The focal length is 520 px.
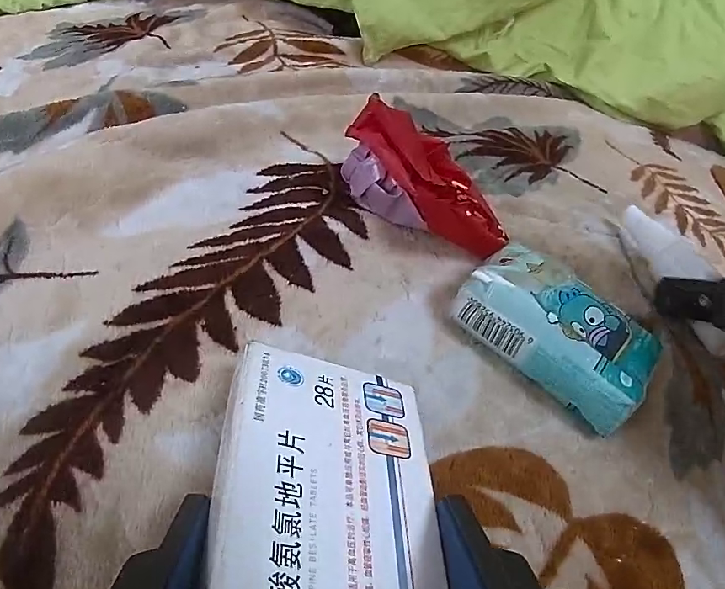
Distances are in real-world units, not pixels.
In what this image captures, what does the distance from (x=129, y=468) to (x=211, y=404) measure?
0.031 metres

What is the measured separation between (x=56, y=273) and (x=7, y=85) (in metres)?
0.261

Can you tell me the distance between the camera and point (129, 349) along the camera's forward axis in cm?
14.7

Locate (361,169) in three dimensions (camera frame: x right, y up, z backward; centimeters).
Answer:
(0.0, 5.2, -21.2)

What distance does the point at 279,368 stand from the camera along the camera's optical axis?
12.6 cm

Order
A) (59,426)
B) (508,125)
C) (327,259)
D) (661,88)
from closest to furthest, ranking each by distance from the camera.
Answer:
(59,426) → (327,259) → (508,125) → (661,88)

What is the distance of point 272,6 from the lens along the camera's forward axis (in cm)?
44.3

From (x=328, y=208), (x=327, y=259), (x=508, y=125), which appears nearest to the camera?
(x=327, y=259)

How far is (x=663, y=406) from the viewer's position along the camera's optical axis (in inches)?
7.14

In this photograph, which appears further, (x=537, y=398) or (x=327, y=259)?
(x=327, y=259)

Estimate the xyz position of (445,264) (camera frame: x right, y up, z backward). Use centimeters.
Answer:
(3.4, 1.3, -21.2)

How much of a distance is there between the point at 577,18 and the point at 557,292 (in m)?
0.456

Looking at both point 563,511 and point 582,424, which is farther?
point 582,424

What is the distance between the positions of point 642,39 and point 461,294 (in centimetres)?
50.6

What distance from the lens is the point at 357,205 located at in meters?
0.228

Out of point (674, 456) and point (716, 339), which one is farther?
point (716, 339)

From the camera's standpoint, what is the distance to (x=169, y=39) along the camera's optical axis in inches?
14.93

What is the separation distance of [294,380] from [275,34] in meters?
0.386

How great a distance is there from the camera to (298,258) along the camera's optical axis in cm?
19.4

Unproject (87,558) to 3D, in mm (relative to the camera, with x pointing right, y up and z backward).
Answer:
(-65, -60, -98)

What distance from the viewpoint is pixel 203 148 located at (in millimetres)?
235

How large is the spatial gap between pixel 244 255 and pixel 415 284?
0.215ft

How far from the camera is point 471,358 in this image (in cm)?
17.7
